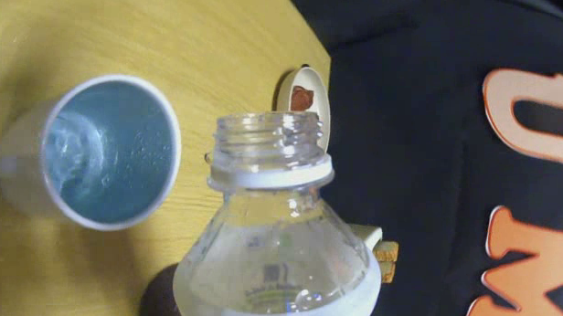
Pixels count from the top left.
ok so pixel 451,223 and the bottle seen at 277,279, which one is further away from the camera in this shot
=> pixel 451,223
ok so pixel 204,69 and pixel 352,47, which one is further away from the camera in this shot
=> pixel 352,47
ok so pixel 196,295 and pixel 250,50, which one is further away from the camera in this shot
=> pixel 250,50
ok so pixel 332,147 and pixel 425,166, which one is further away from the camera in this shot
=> pixel 332,147
